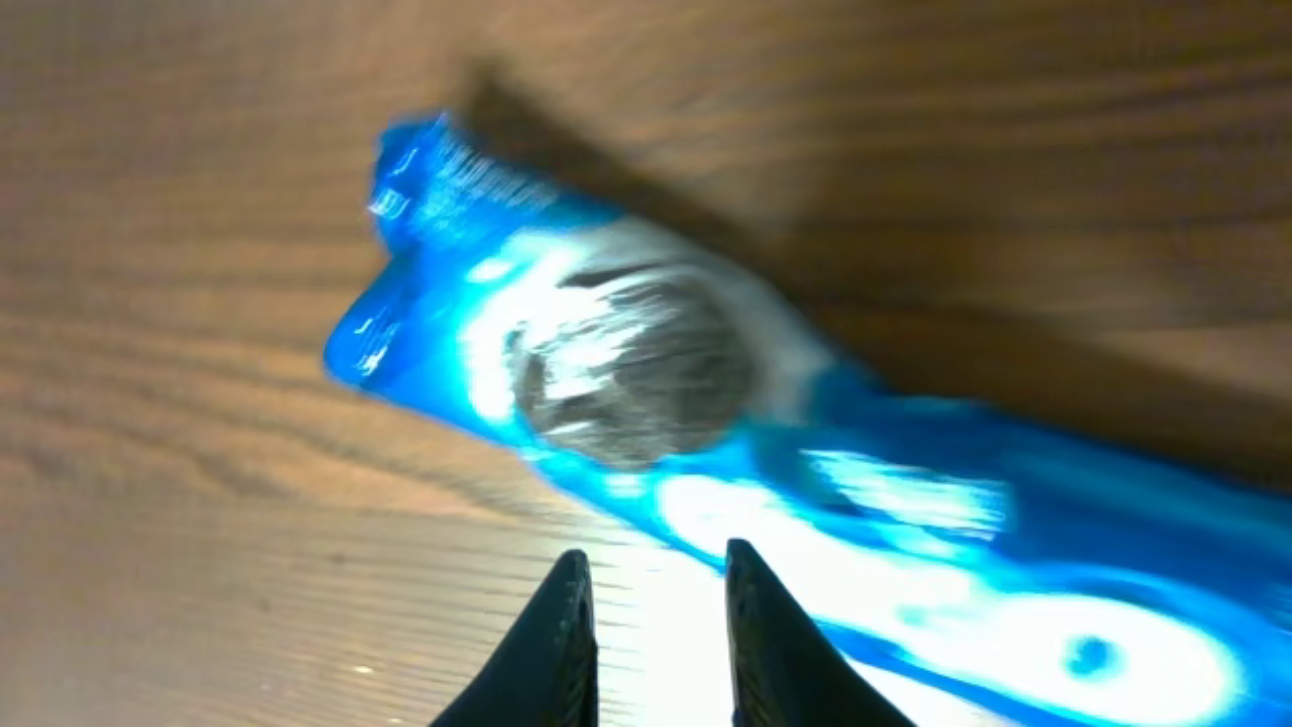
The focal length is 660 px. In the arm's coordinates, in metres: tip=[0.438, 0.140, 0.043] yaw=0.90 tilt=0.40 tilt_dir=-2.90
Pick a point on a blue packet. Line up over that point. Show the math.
Blue packet: pixel (1020, 564)
Going straight down, the gripper lands at: (683, 530)
Gap right in the image ≈ 0.054 m
Gap up in the image ≈ 0.001 m
Image right, in the arm's axes = (cos(yaw), sin(yaw)) = (cos(0.90), sin(0.90)) = (0.622, 0.783)
Image up, in the arm's axes = (-sin(yaw), cos(yaw)) = (-0.783, 0.622)
Move = gap right * image right + gap up * image up = 0.054 * (0.622, 0.783) + 0.001 * (-0.783, 0.622) = (0.033, 0.043) m
New position = tip + move = (0.438, 0.140) + (0.033, 0.043) = (0.471, 0.183) m
Distance to move = sqrt(0.033^2 + 0.043^2) = 0.054 m
Already lined up (within 0.02 m)? 0.054 >= 0.02, so no
